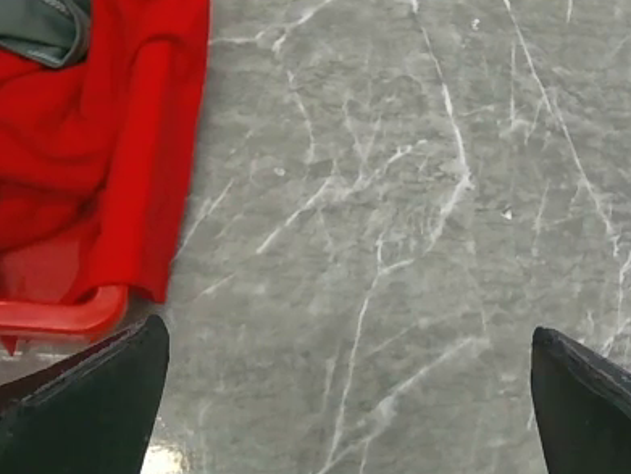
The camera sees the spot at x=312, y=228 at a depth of 17.3 inches.
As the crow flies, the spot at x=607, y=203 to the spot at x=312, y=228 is 10.1 inches.
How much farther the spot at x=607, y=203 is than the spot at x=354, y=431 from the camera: 5.1 inches.
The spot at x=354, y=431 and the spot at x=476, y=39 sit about 14.6 inches from each other.
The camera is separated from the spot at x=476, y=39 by 22.2 inches.
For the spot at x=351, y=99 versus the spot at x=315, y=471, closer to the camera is the spot at x=315, y=471.
